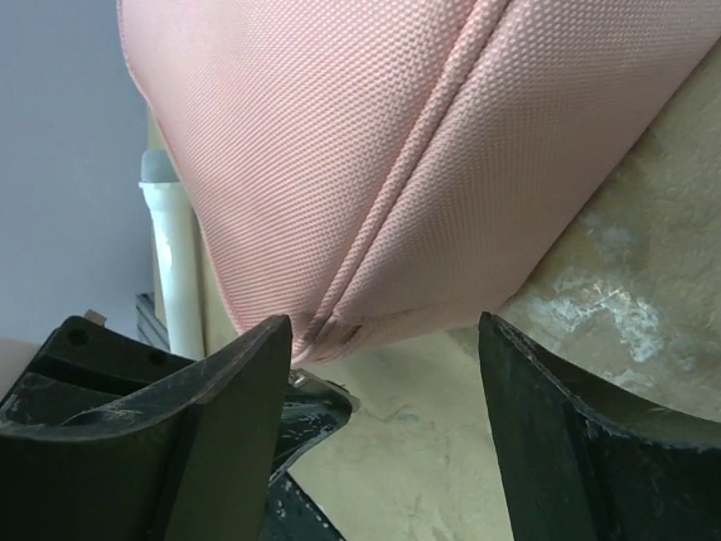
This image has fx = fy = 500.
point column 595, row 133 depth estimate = 5.1 inches
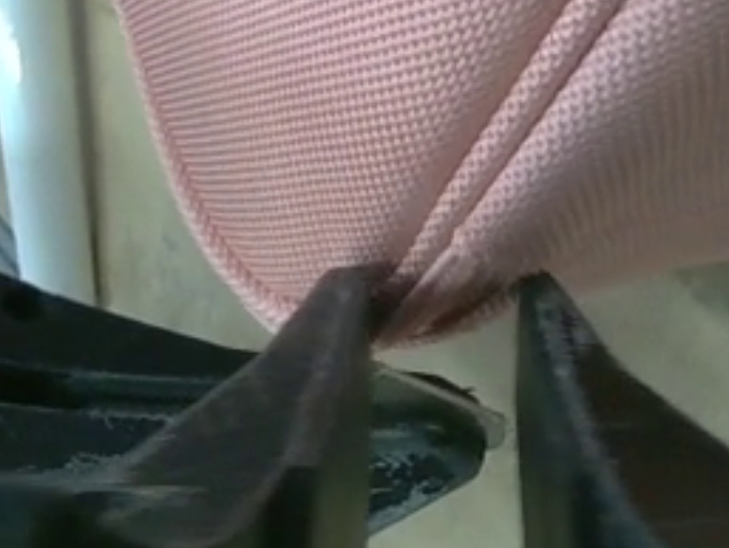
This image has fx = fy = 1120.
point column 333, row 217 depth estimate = 5.8 inches
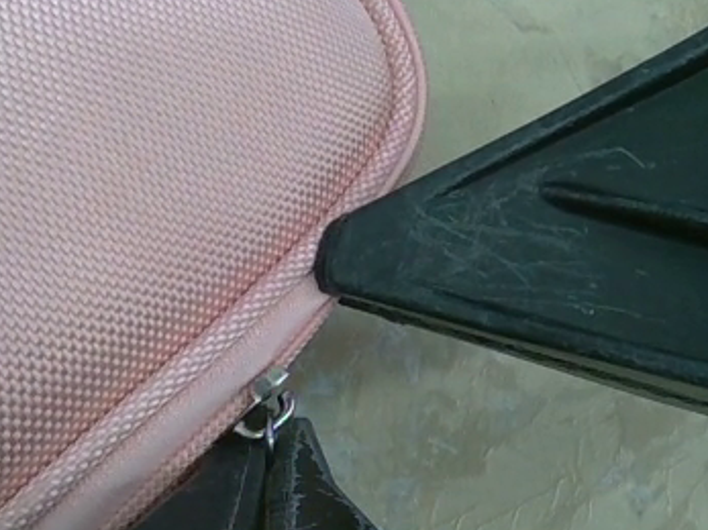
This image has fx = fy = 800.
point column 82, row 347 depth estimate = 4.2 inches
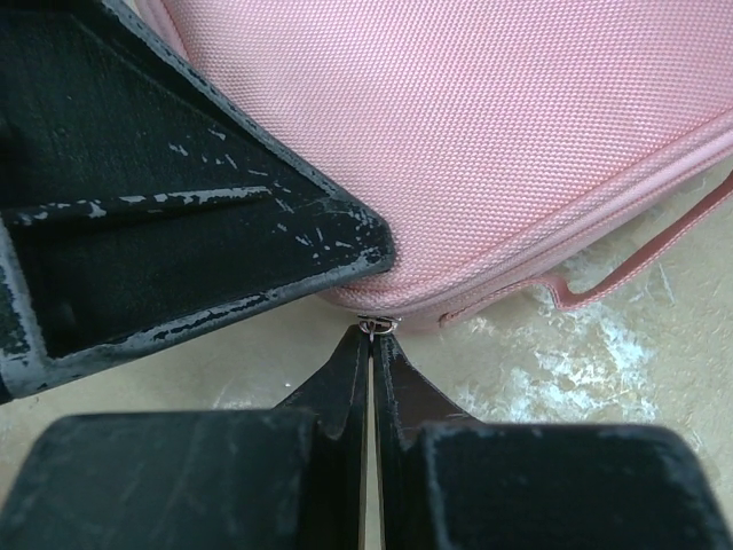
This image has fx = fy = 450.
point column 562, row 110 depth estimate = 4.8 inches
